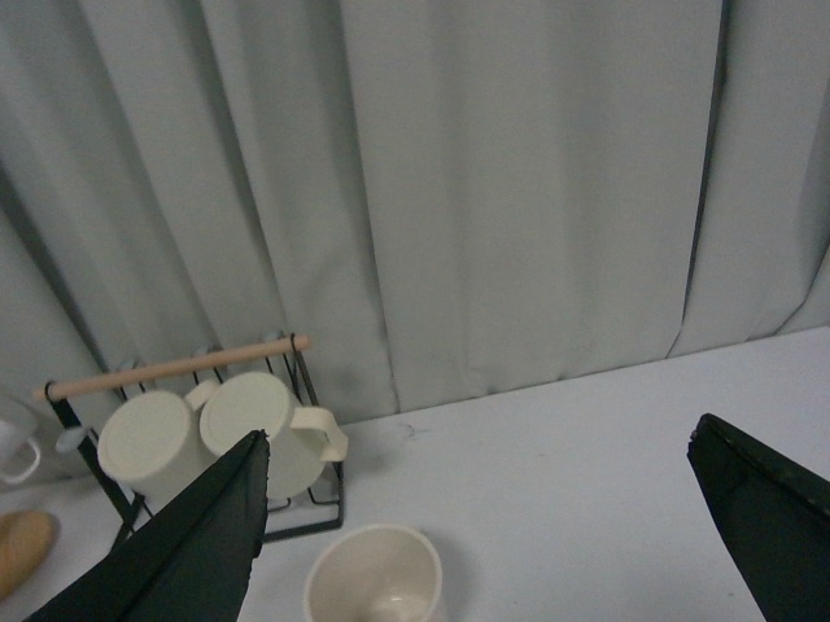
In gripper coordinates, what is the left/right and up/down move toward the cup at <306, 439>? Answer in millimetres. Left 101 mm, then down 238 mm
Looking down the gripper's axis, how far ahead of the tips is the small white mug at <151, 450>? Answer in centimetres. ~21.3 cm
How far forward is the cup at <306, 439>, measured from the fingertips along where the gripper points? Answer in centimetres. ~24.9 cm
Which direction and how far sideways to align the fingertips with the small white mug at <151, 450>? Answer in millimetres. Left 212 mm
